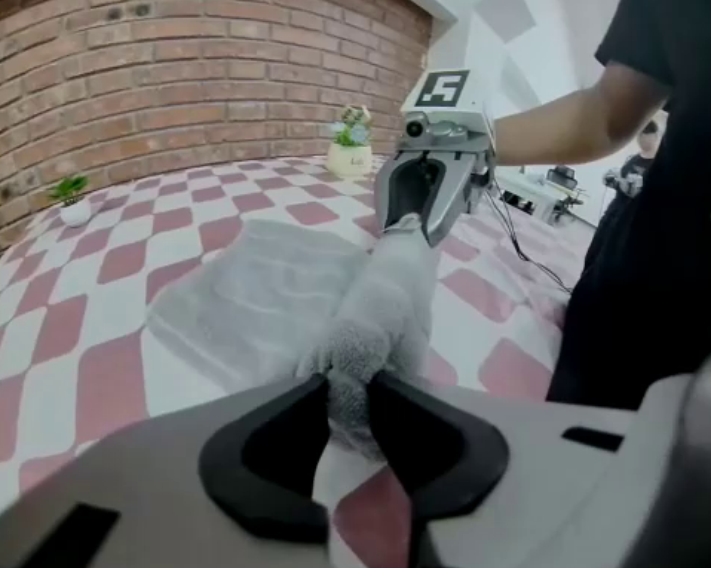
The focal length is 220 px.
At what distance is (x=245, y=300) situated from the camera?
0.554ft

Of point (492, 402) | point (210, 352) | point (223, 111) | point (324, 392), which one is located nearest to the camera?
point (492, 402)

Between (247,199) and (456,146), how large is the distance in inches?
13.71

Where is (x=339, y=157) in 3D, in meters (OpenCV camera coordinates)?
(-0.040, -0.324, 0.519)

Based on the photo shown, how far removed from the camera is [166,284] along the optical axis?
0.190 metres

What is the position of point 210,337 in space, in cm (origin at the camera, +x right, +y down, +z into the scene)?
(-10.7, 4.2, 14.7)

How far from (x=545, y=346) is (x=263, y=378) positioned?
265mm

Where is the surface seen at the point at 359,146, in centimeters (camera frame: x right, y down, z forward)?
(1.4, -35.2, 50.9)

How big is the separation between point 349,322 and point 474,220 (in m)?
0.429

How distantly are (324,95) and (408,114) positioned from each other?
2.050 ft

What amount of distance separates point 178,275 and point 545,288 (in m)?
0.473

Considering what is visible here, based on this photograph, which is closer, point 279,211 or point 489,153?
point 489,153

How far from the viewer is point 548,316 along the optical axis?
231 mm

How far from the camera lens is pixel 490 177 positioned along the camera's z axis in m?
0.203

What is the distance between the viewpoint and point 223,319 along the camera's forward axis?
0.154 m

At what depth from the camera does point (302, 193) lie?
1.348 feet

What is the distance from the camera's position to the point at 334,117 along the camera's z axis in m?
0.670

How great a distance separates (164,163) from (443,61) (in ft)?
3.738

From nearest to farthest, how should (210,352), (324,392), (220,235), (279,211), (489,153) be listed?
1. (324,392)
2. (210,352)
3. (489,153)
4. (220,235)
5. (279,211)

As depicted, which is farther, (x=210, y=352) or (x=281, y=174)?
(x=281, y=174)

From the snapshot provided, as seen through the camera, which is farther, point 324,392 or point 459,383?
point 459,383

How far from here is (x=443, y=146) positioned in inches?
7.66

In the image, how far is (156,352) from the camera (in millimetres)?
138
